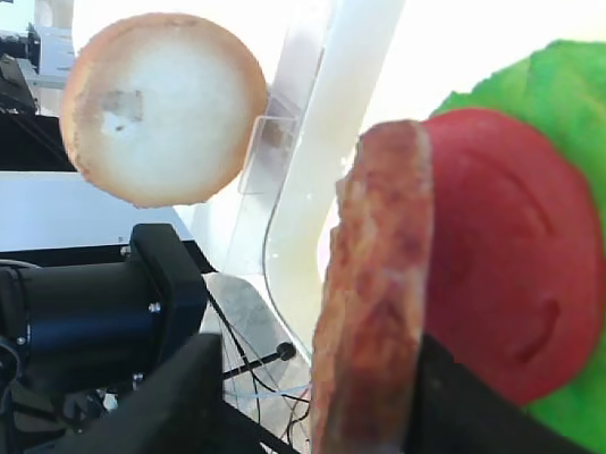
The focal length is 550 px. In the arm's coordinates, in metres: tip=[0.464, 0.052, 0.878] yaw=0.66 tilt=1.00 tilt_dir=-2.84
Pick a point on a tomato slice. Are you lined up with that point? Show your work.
Tomato slice: pixel (514, 254)
Where the gripper would land, going straight down: (473, 337)
Offset right in the image ≈ 0.012 m
Offset up in the image ≈ 0.024 m
Image right, in the arm's axes = (cos(yaw), sin(yaw)) = (cos(0.66), sin(0.66)) = (0.790, 0.613)
Image up, in the arm's axes = (-sin(yaw), cos(yaw)) = (-0.613, 0.790)
Move = offset right × image right + offset up × image up = 0.012 × (0.790, 0.613) + 0.024 × (-0.613, 0.790) = (-0.005, 0.026) m
Target = tip + move = (0.464, 0.052) + (-0.005, 0.026) = (0.459, 0.078) m
Distance to move = √((-0.005)² + 0.026²) = 0.026 m
Lined up (within 0.02 m)? 0.026 ≥ 0.02, so no
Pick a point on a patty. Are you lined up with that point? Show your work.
Patty: pixel (370, 307)
Where the gripper would land, going straight down: (473, 337)
Offset right in the image ≈ 0.021 m (as if seen from straight overhead; perspective puts the point's pixel left of the landing spot)
Offset up in the image ≈ 0.017 m
Image right, in the arm's axes = (cos(yaw), sin(yaw)) = (cos(0.66), sin(0.66)) = (0.790, 0.613)
Image up, in the arm's axes = (-sin(yaw), cos(yaw)) = (-0.613, 0.790)
Move = offset right × image right + offset up × image up = 0.021 × (0.790, 0.613) + 0.017 × (-0.613, 0.790) = (0.006, 0.026) m
Target = tip + move = (0.464, 0.052) + (0.006, 0.026) = (0.470, 0.078) m
Distance to move = √(0.006² + 0.026²) = 0.027 m
Lined up (within 0.02 m)? 0.027 ≥ 0.02, so no
